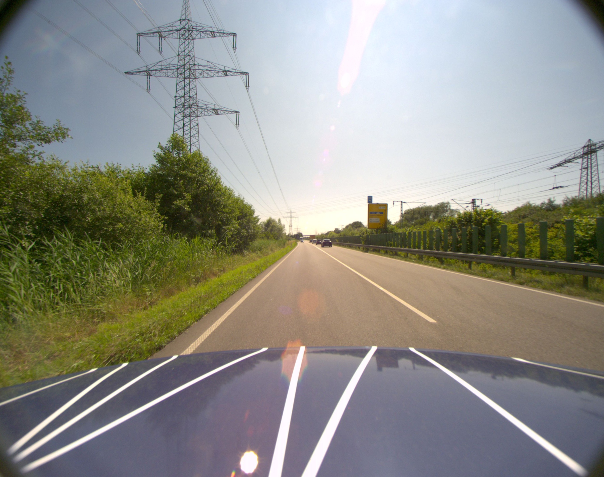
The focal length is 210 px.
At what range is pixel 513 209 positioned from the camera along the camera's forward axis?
4398 cm

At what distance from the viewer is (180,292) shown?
6.95 meters

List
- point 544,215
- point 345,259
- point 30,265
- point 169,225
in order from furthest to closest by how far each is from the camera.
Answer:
point 544,215 > point 345,259 > point 169,225 > point 30,265

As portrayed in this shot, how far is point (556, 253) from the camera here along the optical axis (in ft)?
28.6

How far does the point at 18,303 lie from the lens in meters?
3.37

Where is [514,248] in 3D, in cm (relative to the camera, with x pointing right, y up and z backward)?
(1062, -41, -1068)

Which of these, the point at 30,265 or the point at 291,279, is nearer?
the point at 30,265

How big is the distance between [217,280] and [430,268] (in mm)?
10487

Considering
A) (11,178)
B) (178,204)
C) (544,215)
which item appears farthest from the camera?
(544,215)

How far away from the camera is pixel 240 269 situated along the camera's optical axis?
39.5 feet

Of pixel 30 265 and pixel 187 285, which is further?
pixel 187 285

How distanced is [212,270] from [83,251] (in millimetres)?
4112

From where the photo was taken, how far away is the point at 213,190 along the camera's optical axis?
13.8 m

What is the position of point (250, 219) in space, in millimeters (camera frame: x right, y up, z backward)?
(-5906, 2415, -23796)

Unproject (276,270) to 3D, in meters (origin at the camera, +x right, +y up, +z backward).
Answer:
(-1.46, -1.61, -11.40)

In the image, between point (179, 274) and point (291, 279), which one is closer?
point (179, 274)

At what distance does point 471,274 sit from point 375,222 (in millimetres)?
18460

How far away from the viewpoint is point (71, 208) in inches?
249

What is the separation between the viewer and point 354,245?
3128 centimetres

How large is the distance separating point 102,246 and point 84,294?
2.78 metres

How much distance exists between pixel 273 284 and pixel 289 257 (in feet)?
38.3

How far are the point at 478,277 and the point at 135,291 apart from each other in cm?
1155

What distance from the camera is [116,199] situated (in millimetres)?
7263
